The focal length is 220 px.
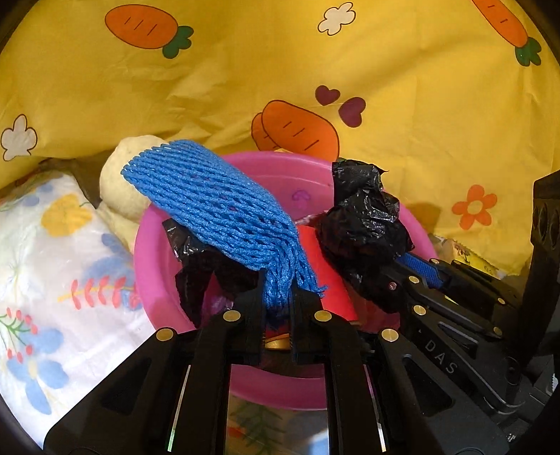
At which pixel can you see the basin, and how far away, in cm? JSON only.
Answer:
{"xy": [148, 259], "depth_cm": 10.6}

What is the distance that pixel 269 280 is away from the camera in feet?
0.336

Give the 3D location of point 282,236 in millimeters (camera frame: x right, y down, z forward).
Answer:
(1, 5, 115)

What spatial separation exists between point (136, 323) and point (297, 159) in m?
0.228

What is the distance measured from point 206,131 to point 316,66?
0.880 ft

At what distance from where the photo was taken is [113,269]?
0.154m

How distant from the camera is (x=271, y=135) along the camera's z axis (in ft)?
1.156

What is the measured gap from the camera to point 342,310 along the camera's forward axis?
0.402ft

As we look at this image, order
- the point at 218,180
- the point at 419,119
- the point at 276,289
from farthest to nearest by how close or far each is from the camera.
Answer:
the point at 419,119, the point at 218,180, the point at 276,289

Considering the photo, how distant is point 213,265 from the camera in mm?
110

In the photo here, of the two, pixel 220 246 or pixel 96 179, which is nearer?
pixel 220 246

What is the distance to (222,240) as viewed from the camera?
108mm

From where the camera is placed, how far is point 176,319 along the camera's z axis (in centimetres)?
8.7

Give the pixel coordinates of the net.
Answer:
(223, 212)

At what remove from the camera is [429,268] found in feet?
0.388

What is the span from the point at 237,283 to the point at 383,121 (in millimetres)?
301

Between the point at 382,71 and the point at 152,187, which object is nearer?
the point at 152,187

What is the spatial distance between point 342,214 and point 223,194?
2.77 inches

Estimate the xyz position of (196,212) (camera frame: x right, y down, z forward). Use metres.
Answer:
(-0.045, -0.008, 0.112)
